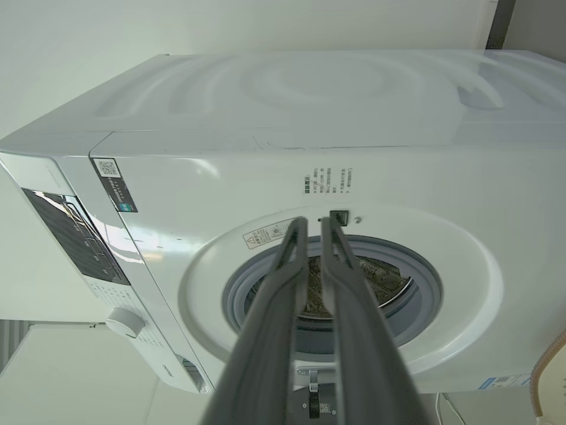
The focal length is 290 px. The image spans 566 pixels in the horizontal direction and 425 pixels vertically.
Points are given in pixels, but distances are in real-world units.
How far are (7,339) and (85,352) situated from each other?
0.433 meters

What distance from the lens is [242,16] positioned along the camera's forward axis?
699 mm

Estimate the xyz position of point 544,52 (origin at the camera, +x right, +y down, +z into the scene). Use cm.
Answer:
(56.7, -34.8, 56.0)

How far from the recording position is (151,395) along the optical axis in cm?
123.3

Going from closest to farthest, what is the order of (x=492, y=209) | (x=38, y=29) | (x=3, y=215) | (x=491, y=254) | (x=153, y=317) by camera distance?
1. (x=492, y=209)
2. (x=491, y=254)
3. (x=153, y=317)
4. (x=38, y=29)
5. (x=3, y=215)

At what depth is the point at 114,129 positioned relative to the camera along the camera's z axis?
32.7cm

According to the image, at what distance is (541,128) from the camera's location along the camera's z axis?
27.9cm

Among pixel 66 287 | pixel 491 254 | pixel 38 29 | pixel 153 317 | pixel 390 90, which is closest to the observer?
pixel 491 254

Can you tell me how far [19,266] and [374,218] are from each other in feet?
4.850

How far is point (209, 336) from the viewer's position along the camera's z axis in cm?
53.4

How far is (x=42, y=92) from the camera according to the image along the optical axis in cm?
82.5

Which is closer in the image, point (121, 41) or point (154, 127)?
point (154, 127)

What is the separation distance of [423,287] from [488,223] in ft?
0.485

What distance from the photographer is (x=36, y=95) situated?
82.8cm

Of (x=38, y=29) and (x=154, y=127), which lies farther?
(x=38, y=29)

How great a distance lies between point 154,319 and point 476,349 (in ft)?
1.831

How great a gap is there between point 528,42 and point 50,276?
178.0cm

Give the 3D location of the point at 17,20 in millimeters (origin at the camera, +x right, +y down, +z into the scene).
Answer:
(-640, -461, 714)

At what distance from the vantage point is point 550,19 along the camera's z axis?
0.536 meters

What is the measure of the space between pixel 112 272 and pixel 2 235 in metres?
1.071

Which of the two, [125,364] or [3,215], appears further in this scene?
[125,364]

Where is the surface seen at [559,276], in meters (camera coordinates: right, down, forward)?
(0.384, 0.090, 0.364)

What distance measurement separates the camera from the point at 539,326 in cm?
44.4
